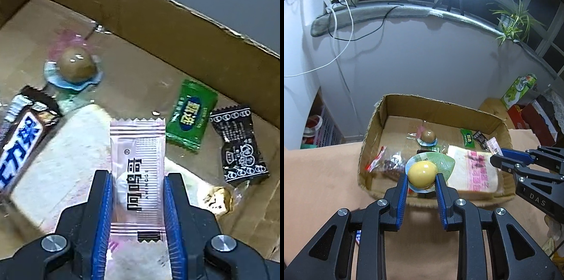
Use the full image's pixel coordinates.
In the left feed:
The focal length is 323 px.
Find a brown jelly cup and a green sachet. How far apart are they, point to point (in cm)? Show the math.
Brown jelly cup: at (76, 64), depth ≈ 21.8 cm
Green sachet: at (192, 115), depth ≈ 20.7 cm
Gap across the image ≈ 8.5 cm
Depth gap = 21.8 − 20.7 = 1.1 cm
Distance = √(gap across the image² + depth gap²) = √(8.5² + 1.1²) = 8.6 cm
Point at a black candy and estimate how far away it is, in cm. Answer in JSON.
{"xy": [239, 154], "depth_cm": 19.1}
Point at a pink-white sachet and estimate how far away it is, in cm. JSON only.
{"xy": [137, 178], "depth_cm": 12.2}
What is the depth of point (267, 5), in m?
0.614
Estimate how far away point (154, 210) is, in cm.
12.0
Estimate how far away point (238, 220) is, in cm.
18.4
